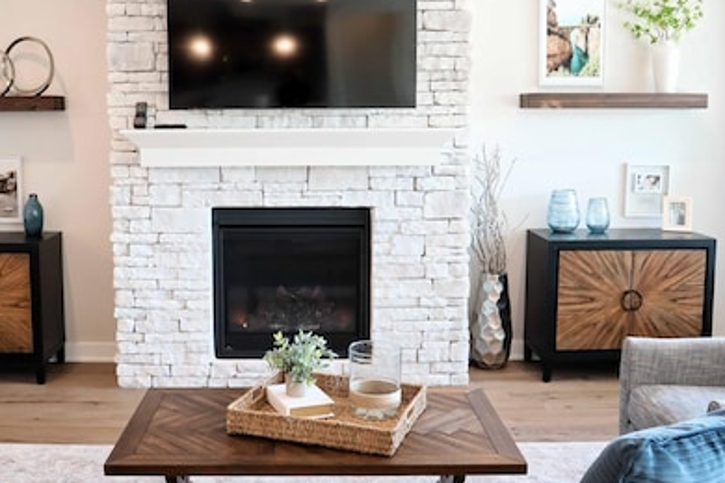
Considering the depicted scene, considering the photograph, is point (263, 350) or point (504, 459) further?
point (263, 350)

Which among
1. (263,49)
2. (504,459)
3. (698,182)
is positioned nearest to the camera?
(504,459)

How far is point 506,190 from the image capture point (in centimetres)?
456

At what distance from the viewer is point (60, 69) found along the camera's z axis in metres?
4.26

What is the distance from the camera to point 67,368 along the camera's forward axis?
4.38 meters

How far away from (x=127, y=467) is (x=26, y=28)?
3.05m

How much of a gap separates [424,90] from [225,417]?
2.20 meters

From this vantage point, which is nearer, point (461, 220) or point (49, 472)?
point (49, 472)

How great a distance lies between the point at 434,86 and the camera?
13.2 ft

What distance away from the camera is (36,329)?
4.06 meters

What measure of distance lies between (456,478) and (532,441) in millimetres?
1090

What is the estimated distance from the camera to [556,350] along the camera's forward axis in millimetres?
4282

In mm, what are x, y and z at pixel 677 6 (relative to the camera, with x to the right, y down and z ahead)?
(1765, -1326, 4425)

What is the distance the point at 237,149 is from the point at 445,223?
3.79 ft

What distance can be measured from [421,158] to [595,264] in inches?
44.0

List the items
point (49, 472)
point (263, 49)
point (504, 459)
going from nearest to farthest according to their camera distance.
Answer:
point (504, 459), point (49, 472), point (263, 49)

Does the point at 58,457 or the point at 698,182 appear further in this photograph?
the point at 698,182

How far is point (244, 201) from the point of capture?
13.2 feet

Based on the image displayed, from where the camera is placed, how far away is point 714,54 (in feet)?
15.0

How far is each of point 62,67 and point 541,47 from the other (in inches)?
108

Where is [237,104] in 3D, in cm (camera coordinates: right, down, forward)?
(-64, -70, 390)

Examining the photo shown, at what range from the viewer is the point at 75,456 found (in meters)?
3.26

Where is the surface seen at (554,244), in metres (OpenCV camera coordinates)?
(1.01, 0.01, 4.18)
